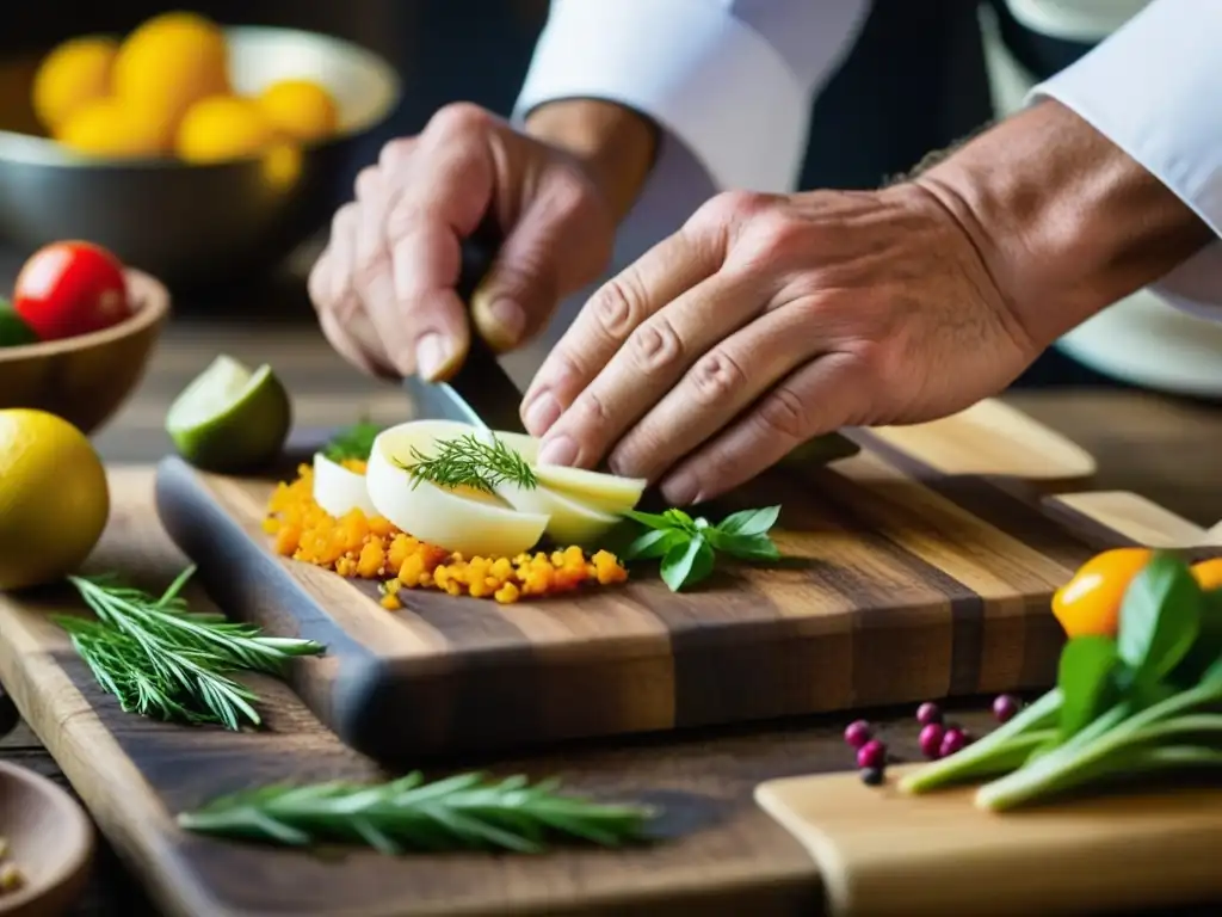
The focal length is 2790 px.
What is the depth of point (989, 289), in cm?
99.9
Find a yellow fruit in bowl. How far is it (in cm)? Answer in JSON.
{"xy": [171, 68], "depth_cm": 148.8}
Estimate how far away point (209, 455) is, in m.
1.04
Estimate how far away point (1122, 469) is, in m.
1.20
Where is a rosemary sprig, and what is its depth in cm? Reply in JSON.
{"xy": [417, 816], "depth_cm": 77.0}
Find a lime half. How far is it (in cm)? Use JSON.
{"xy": [232, 417], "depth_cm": 103.0}
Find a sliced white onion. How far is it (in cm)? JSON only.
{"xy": [444, 504], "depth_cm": 90.4}
